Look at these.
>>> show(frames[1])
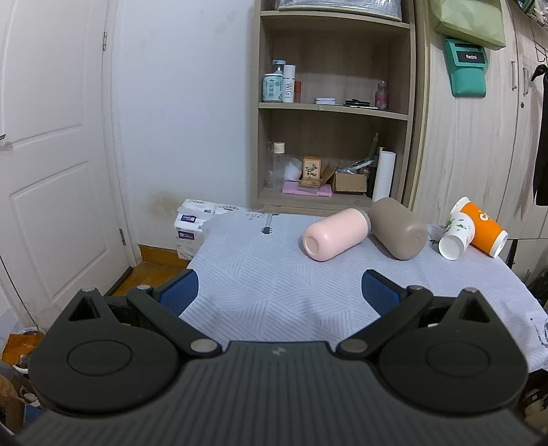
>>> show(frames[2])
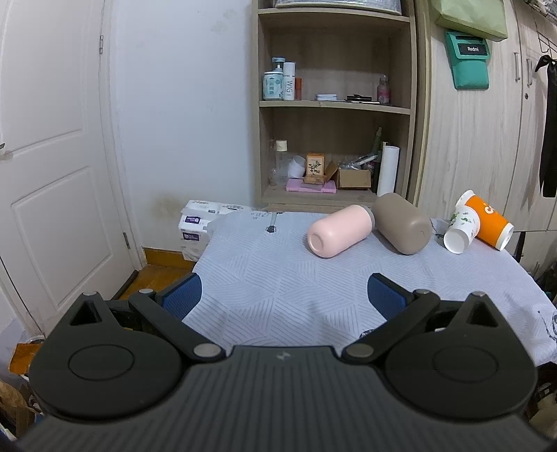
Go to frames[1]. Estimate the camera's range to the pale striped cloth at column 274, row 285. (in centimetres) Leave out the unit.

33

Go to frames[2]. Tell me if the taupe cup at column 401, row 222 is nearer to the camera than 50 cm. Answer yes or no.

Yes.

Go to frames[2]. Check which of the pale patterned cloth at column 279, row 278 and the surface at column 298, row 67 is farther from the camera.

surface at column 298, row 67

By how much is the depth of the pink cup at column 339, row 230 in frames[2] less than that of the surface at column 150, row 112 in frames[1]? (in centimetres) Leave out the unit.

73

